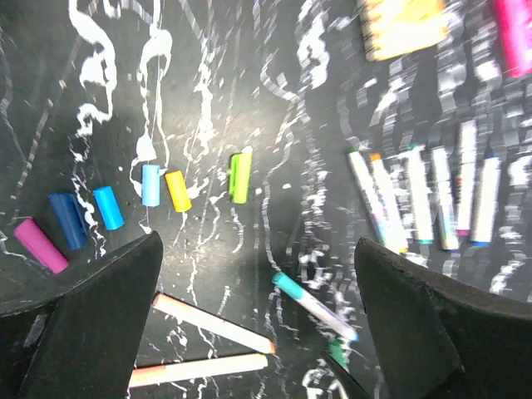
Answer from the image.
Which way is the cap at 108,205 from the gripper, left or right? Pretty sure it's left.
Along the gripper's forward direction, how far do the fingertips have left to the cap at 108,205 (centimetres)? Around 6.5 cm forward.
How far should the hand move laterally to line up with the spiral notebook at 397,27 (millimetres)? Should be 122 mm to the right.
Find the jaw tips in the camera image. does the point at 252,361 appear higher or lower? The point at 252,361 is lower in the camera image.
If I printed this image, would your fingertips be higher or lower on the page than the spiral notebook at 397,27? The fingertips are lower in the image.
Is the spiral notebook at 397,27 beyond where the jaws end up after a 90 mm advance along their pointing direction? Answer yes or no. yes
